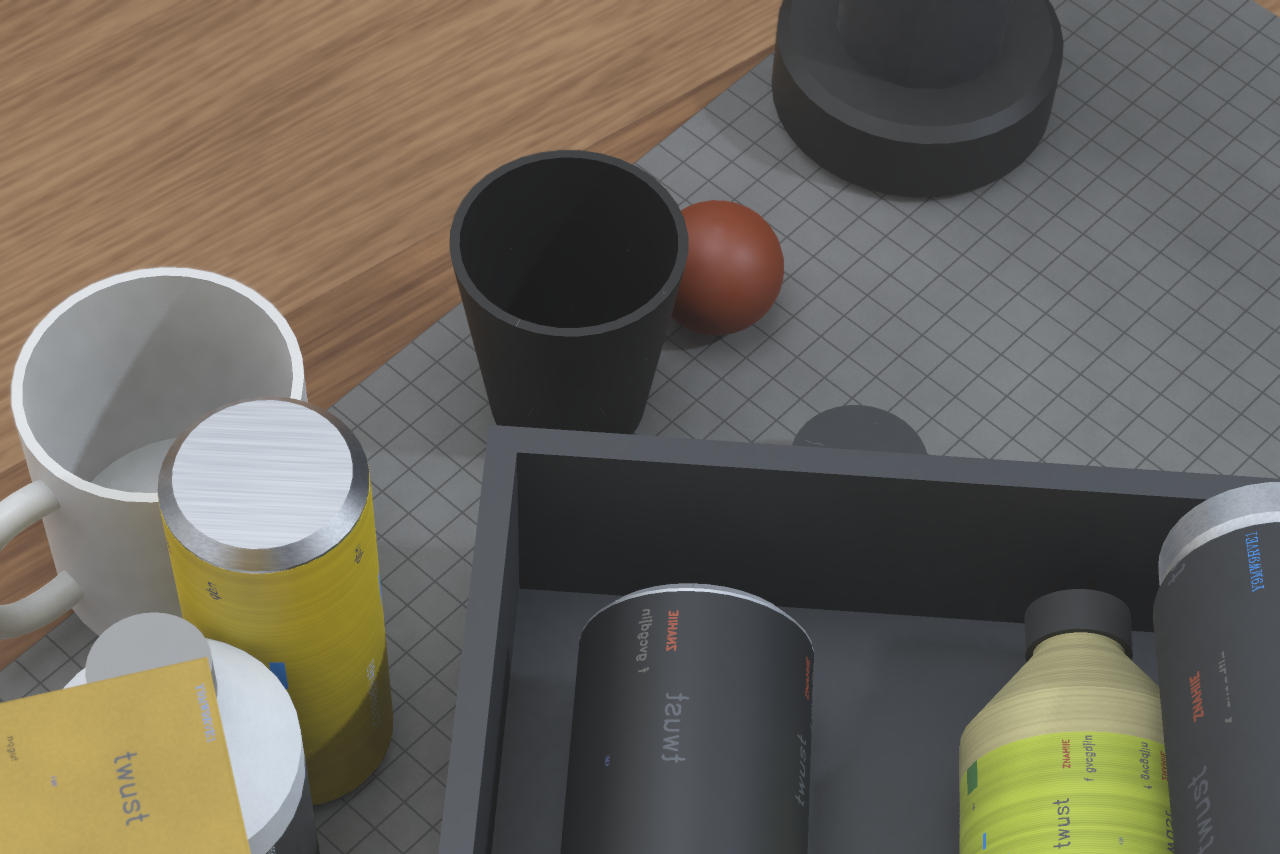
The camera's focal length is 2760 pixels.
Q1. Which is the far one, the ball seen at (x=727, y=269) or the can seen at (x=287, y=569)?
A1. ball

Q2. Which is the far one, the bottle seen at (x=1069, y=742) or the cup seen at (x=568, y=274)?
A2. cup

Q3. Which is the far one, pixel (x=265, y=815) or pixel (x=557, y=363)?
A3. pixel (x=557, y=363)

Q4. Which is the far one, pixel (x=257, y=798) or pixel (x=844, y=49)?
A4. pixel (x=844, y=49)

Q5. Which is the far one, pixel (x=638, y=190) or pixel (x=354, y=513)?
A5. pixel (x=638, y=190)

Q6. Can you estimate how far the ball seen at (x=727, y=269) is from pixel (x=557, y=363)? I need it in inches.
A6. 3.2

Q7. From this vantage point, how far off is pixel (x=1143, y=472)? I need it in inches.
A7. 30.2

